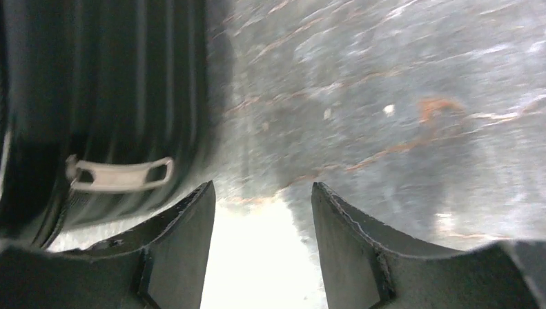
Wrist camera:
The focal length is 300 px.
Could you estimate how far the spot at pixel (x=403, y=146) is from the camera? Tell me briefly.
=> Depth: 15.6 centimeters.
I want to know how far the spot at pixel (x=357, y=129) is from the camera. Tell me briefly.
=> Around 16.6 centimeters.
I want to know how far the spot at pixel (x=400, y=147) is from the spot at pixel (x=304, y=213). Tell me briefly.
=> Roughly 6.5 centimeters.
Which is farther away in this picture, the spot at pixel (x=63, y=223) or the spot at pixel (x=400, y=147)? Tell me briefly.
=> The spot at pixel (x=400, y=147) is farther.
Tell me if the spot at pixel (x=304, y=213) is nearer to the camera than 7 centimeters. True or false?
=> False.
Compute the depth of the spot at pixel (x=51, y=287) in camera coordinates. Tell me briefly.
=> I'd estimate 4.1 centimeters.
